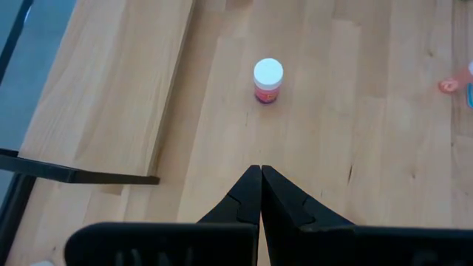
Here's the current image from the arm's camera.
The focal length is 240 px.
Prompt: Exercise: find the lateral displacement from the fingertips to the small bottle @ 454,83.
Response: Right: 0.312 m.

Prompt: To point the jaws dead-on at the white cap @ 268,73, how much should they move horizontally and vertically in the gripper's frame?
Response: Right: 0.029 m, then up: 0.024 m.

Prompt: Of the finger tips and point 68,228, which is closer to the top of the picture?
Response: The finger tips.

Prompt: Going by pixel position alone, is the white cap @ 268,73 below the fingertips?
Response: No.

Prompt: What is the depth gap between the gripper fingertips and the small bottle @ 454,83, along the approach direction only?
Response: Approximately 0.265 m.

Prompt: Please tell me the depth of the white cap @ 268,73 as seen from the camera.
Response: Approximately 0.316 m.

